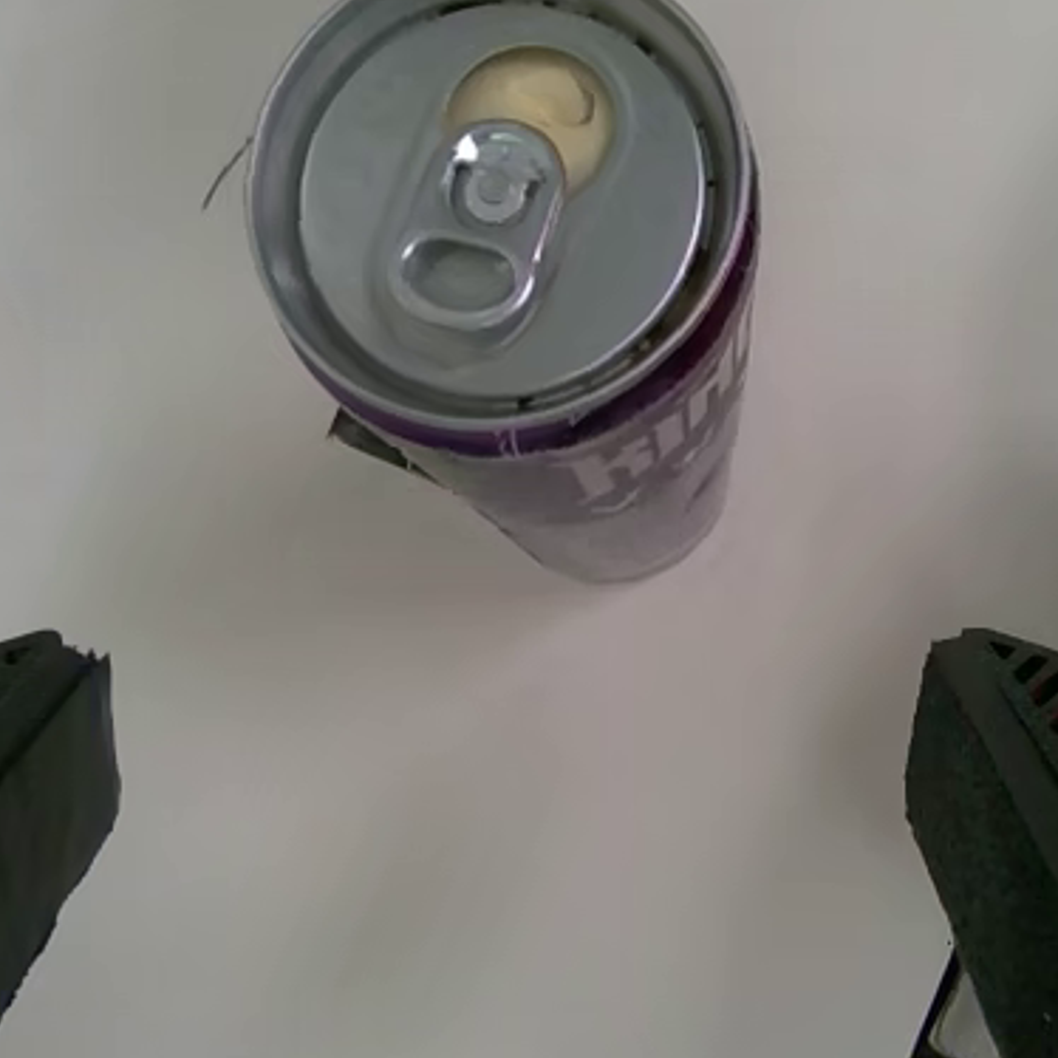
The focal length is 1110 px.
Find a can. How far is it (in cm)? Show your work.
Position in the image: (504, 179)
Edge pixels: (249, 235), (754, 278)
Size in pixels = sqrt((754 - 249)**2 + (278 - 235)**2) = 507 px
Actual size ~ 5.7 cm
Depth = focal length * actual size / size in pixels = 1110 * 5.7 / 507 = 12.5 cm
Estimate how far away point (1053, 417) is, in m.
0.26
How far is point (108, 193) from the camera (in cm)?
28.6
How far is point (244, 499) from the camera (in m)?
0.27
